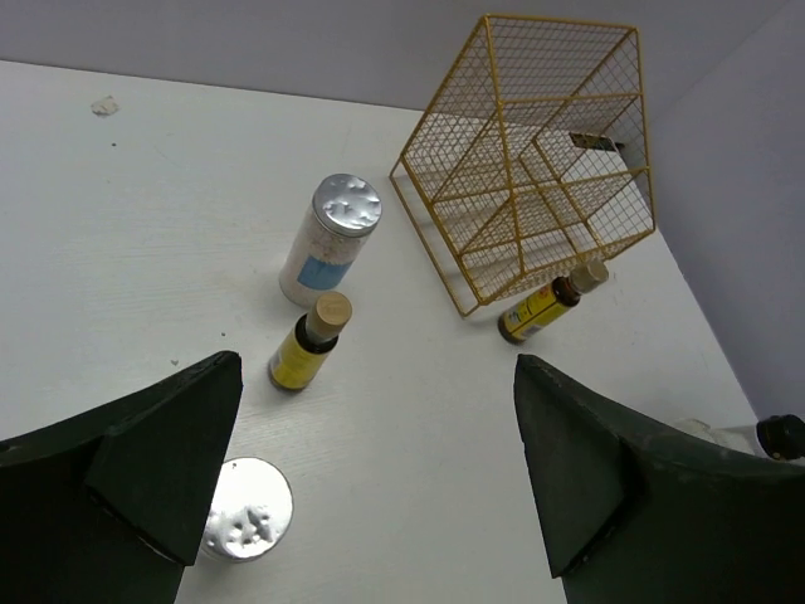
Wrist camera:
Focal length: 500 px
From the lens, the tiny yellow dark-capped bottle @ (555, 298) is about 0.526 meters away.
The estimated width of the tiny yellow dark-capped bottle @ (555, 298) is 0.037 meters.
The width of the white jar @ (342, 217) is 0.053 meters.
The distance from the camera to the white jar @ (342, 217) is 0.402 meters.
